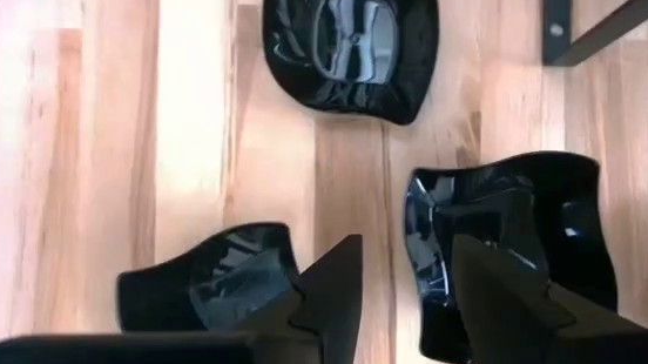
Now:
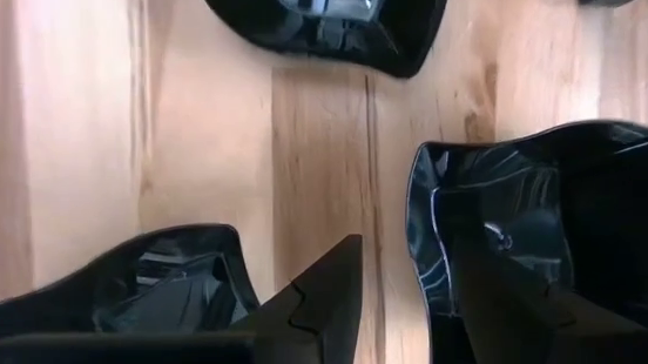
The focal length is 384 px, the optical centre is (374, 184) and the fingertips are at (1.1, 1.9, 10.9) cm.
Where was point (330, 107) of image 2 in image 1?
[356, 146]
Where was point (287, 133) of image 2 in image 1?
[325, 164]
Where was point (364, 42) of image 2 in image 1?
[378, 101]
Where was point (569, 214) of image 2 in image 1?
[540, 225]
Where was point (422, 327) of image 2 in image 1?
[417, 313]
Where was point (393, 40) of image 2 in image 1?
[396, 100]
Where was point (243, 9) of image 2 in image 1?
[296, 85]
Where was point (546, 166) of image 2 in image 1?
[514, 186]
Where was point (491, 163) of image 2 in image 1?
[470, 184]
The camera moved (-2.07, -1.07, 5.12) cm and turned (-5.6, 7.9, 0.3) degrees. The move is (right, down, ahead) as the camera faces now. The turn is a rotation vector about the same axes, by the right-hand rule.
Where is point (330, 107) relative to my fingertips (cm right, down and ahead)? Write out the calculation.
In image 1: (356, 146)
Lens distortion: small
Corrected for the turn = (356, 146) rotated by (5.6, -7.9, -0.3) degrees = (301, 107)
Shift in x = 301 - 330 = -29 px
Pixels from centre = 301 - 374 = -73 px
Depth = (focal length * move right - pixels from centre * move ahead) / shift = (384 * (-2.07) - (-73) * 5.12) / (-29) = (-794.88 - (-373.76)) / (-29) = -421.12 / (-29) = 14.5 cm
Right of the camera = (x - centre x) * depth / focal length = (330 - 374) * 14.5 / 384 = -1.7 cm
Down from the camera = (y - centre y) * depth / focal length = (107 - 184) * 14.5 / 384 = -2.9 cm
From the fingertips = (right, down, depth) - fingertips = (-1.7, -2.9, 14.5) - (1.1, 1.9, 10.9) = (-2.8, -4.8, 3.6) cm
Would closing now pinch that exact spot? no
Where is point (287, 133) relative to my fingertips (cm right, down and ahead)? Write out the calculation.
In image 1: (325, 164)
Lens distortion: small
Corrected for the turn = (325, 164) rotated by (5.6, -7.9, -0.3) degrees = (269, 125)
Shift in x = 269 - 287 = -18 px
Pixels from centre = 269 - 374 = -105 px
Depth = (focal length * move right - pixels from centre * move ahead) / shift = (384 * (-2.07) - (-105) * 5.12) / (-18) = (-794.88 - (-537.6)) / (-18) = -257.28 / (-18) = 14.3 cm
Right of the camera = (x - centre x) * depth / focal length = (287 - 374) * 14.3 / 384 = -3.2 cm
Down from the camera = (y - centre y) * depth / focal length = (133 - 184) * 14.3 / 384 = -1.9 cm
From the fingertips = (right, down, depth) - fingertips = (-3.2, -1.9, 14.3) - (1.1, 1.9, 10.9) = (-4.3, -3.8, 3.4) cm
Would closing now pinch that exact spot? no
